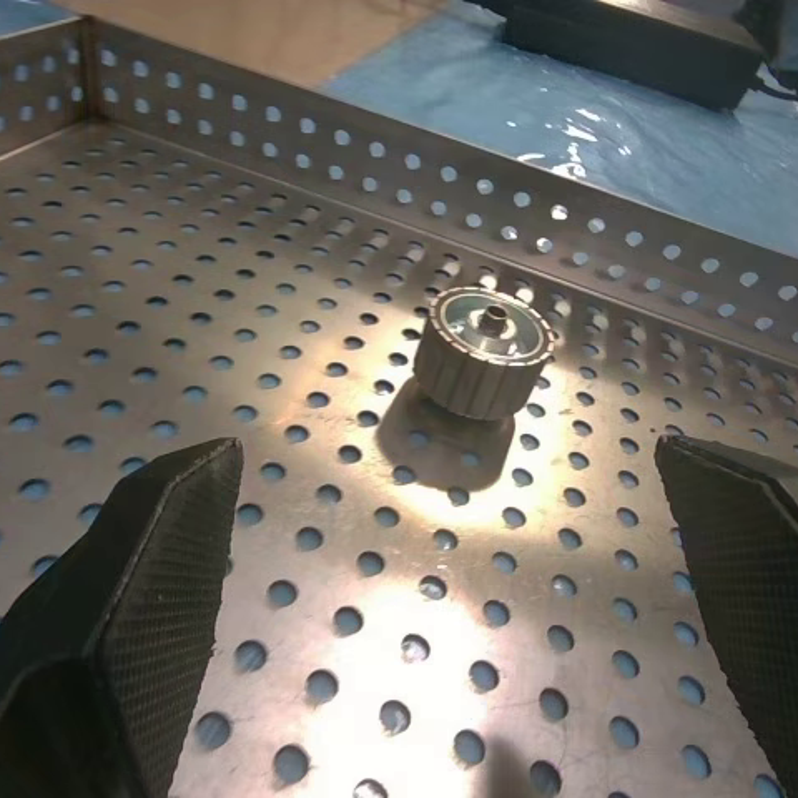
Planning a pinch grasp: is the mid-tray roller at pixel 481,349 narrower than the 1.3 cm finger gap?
nope
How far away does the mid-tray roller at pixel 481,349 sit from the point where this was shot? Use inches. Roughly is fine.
7 in
